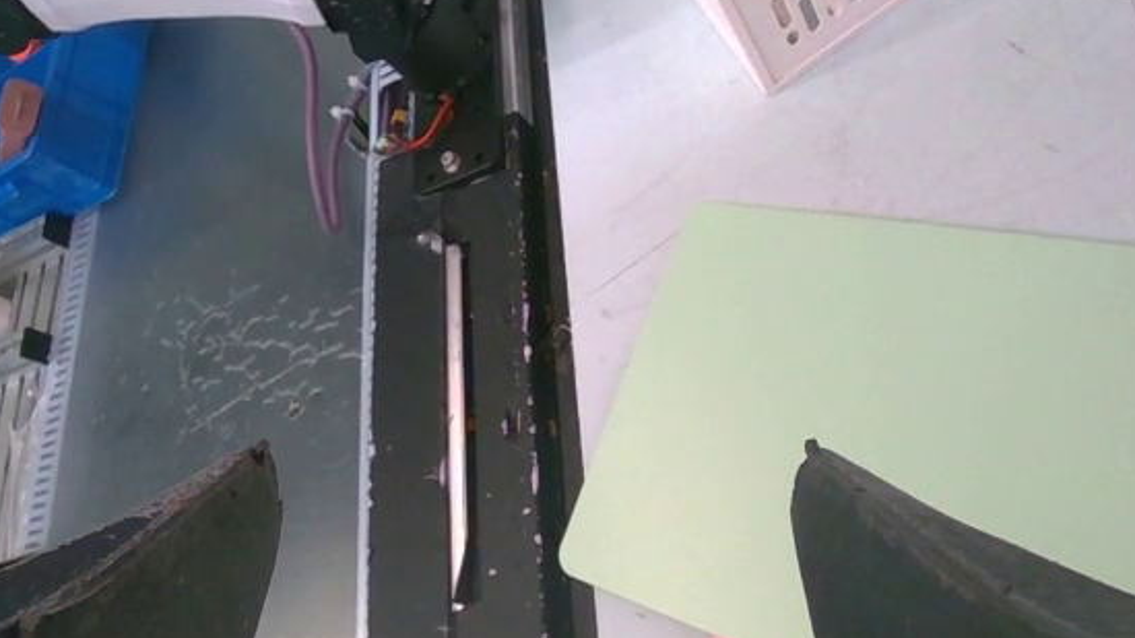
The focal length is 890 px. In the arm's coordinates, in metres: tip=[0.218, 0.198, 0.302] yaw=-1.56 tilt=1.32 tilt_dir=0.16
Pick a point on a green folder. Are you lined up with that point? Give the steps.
Green folder: pixel (1105, 393)
Spot straight below the gripper: (870, 626)
Gap right in the image ≈ 0.107 m
Gap up in the image ≈ 0.086 m
Image right, in the arm's axes = (cos(yaw), sin(yaw)) = (cos(-1.56), sin(-1.56)) = (0.011, -1.000)
Image up, in the arm's axes = (-sin(yaw), cos(yaw)) = (1.000, 0.011)
Move = gap right * image right + gap up * image up = 0.107 * (0.011, -1.000) + 0.086 * (1.000, 0.011) = (0.087, -0.106) m
Goal = tip + move = (0.218, 0.198) + (0.087, -0.106) = (0.305, 0.092) m
Length of the move = sqrt(0.087^2 + (-0.106)^2) = 0.137 m
Lined up (within 0.02 m)? 0.137 >= 0.02, so no
